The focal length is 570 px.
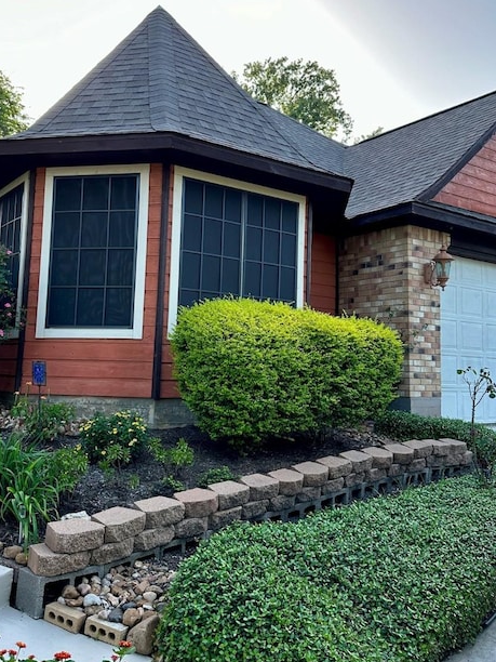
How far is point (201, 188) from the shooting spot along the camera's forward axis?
598cm

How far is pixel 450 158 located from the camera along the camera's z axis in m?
8.15

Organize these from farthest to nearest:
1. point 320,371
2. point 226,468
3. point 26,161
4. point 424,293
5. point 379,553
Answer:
point 424,293 > point 26,161 > point 320,371 > point 226,468 > point 379,553

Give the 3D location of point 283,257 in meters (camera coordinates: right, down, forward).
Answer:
(0.41, -0.85, 6.61)

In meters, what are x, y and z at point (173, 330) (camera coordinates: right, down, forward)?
(-0.72, -0.01, 5.53)

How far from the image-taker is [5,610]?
2797 mm

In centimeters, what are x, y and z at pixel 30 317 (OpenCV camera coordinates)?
(-226, -14, 592)

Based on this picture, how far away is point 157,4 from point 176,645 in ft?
26.2

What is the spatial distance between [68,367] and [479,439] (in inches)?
165

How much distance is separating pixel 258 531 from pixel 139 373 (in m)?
2.74

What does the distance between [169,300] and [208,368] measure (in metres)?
1.25

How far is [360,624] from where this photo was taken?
8.47 ft

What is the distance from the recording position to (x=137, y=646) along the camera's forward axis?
252 centimetres

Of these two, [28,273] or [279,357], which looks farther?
[28,273]

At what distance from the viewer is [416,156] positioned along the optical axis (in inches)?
358

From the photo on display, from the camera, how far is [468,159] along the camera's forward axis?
8121mm

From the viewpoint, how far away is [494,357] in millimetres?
8532

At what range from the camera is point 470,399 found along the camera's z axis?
818cm

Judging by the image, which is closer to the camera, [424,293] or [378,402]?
[378,402]

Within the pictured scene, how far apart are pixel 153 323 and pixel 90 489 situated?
2.15m

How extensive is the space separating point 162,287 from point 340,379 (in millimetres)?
1951

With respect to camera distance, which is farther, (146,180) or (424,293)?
(424,293)

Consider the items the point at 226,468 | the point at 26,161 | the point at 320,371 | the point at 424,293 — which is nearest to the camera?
the point at 226,468
